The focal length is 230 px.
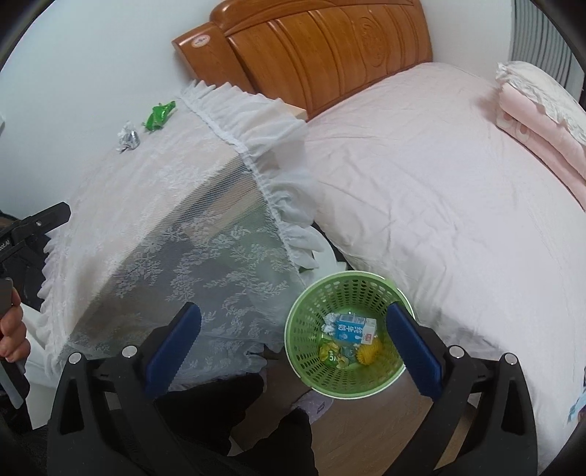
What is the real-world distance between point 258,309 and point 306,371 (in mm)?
183

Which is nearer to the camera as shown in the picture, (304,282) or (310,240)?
(310,240)

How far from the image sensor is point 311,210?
37.1 cm

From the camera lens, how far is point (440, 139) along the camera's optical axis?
60.2cm

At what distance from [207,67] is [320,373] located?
882 mm

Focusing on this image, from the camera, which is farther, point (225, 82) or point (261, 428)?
point (261, 428)

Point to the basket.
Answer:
[311,370]

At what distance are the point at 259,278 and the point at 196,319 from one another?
0.324 metres

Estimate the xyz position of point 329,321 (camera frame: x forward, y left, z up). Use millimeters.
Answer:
(627, -107, -235)

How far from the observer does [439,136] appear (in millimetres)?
608

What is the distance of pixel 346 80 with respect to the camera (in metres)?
0.741

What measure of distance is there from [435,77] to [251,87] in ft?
3.375

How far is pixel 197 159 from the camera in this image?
0.295 metres

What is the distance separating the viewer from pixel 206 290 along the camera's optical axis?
0.391m

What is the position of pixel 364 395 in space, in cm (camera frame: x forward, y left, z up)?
(33.8, -13.5, -29.2)

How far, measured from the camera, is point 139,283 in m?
0.280

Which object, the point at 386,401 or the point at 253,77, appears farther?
the point at 386,401

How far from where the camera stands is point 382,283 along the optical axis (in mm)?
432
